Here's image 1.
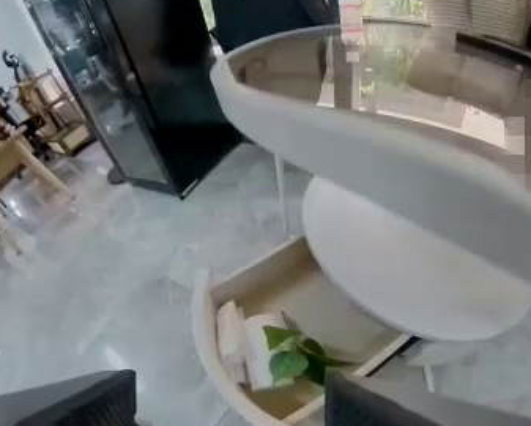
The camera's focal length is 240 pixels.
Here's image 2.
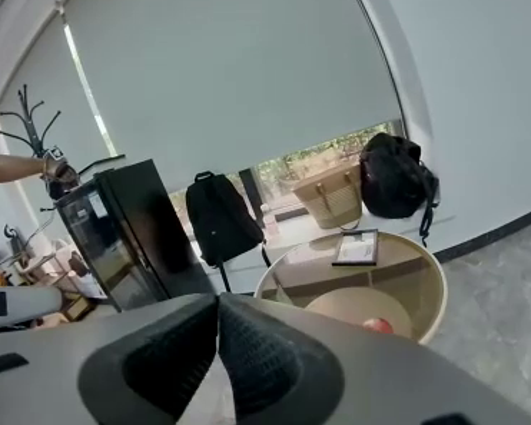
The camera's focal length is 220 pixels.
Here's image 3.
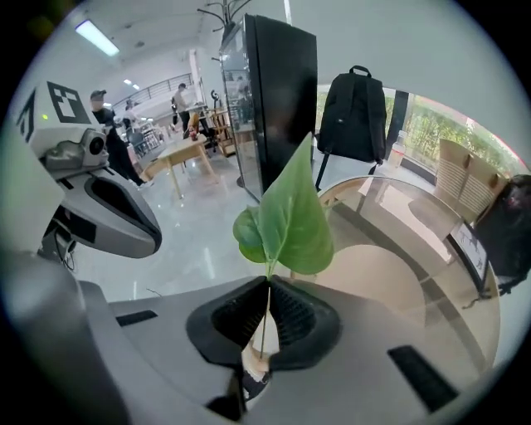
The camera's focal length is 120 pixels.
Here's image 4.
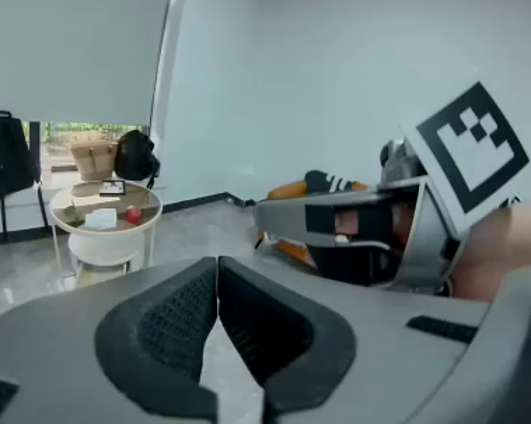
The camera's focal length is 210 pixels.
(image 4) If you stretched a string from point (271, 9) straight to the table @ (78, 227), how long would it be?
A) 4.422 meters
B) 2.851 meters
B
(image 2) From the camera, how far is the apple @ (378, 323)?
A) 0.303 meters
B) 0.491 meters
B
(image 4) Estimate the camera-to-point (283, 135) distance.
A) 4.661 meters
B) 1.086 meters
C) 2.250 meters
C
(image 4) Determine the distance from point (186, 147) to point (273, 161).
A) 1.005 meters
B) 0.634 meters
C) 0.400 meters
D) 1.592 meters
A
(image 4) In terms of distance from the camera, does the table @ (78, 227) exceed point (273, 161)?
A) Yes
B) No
B
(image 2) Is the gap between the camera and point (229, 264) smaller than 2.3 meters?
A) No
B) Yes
B
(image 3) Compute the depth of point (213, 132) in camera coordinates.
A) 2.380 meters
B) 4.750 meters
A
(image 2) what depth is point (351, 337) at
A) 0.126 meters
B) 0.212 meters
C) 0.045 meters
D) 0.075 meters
D
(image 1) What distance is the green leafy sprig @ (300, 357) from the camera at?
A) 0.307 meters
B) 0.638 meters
A
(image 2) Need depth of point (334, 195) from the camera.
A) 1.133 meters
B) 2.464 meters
A
